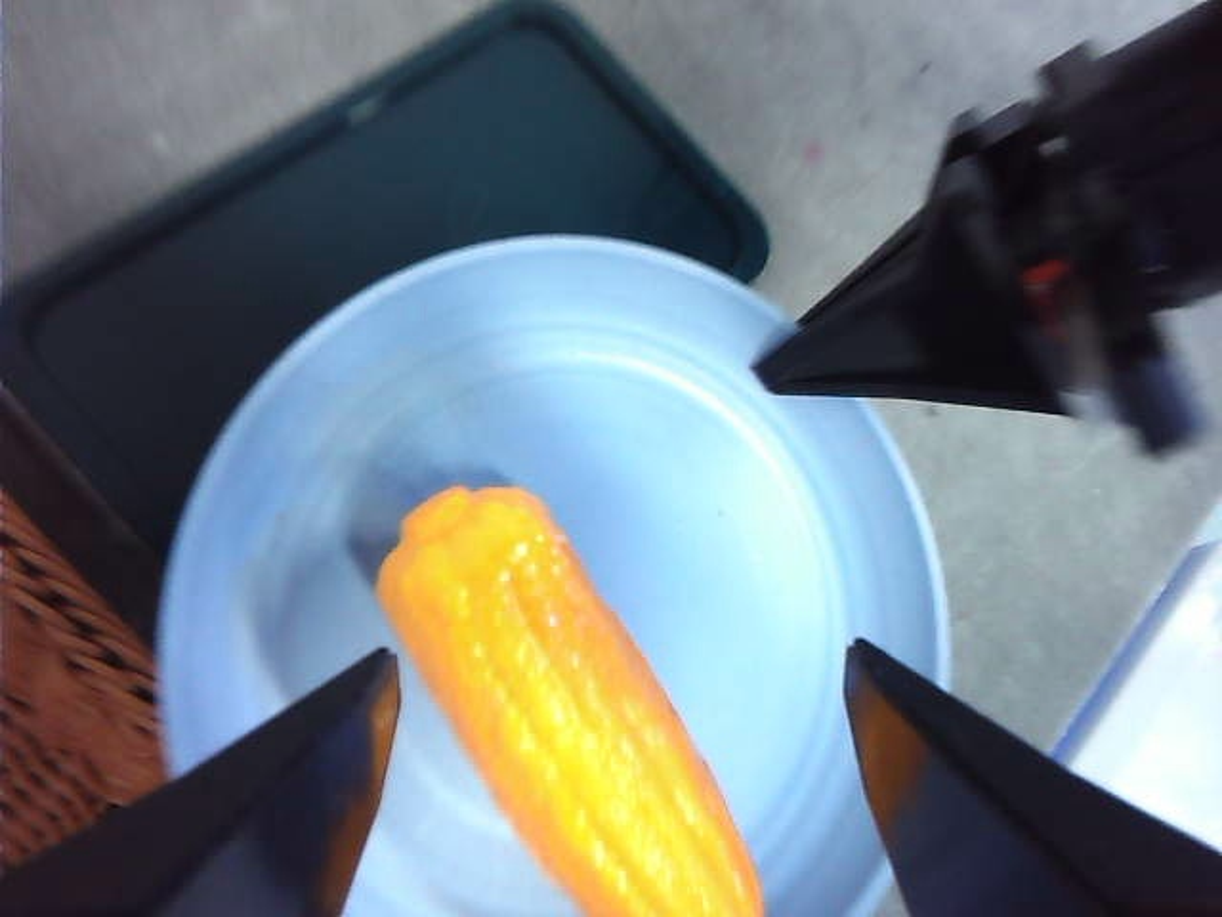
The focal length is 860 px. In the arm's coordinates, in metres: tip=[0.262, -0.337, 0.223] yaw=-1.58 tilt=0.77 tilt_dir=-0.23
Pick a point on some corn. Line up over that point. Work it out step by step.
Corn: at (556, 709)
Where the gripper would land: (549, 728)
Gap right in the picture ≈ 0.001 m
Gap up in the picture ≈ 0.005 m
Picture right, in the arm's axes = (cos(yaw), sin(yaw)) = (cos(-1.58), sin(-1.58)) = (-0.009, -1.000)
Picture up, in the arm's axes = (-sin(yaw), cos(yaw)) = (1.000, -0.009)
Move = gap right · picture right + gap up · picture up = 0.001 · (-0.009, -1.000) + 0.005 · (1.000, -0.009) = (0.005, -0.001) m
Target = tip + move = (0.262, -0.337) + (0.005, -0.001) = (0.267, -0.338) m
Length of the move = √(0.005² + (-0.001)²) = 0.005 m
Lined up already (within 0.02 m)? 0.005 < 0.02, so yes
